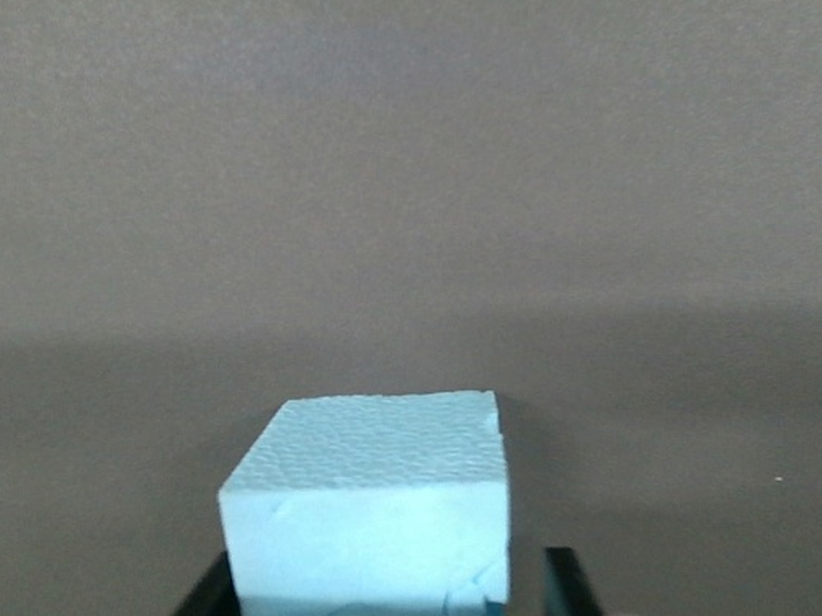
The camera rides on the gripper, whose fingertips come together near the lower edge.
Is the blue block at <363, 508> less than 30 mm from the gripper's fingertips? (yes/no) No.
